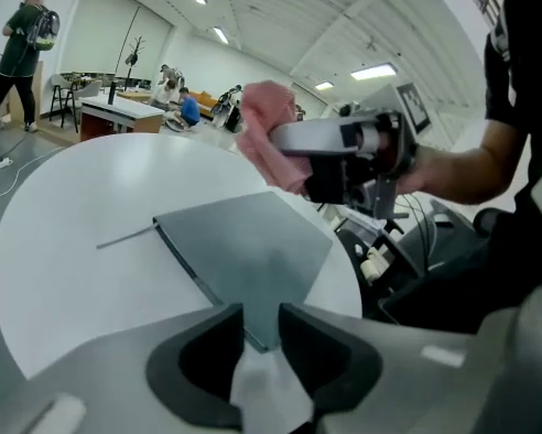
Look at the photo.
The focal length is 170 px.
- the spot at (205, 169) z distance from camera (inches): 11.1
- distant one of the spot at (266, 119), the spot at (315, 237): spot at (315, 237)
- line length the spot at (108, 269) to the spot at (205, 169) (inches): 9.2
